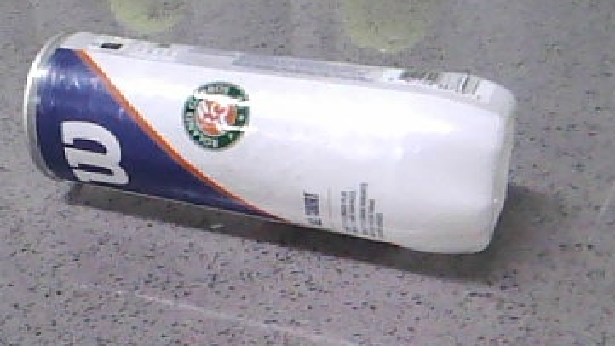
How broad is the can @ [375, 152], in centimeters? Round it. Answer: 7
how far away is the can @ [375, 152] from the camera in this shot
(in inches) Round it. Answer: 13
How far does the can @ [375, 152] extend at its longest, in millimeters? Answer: 212
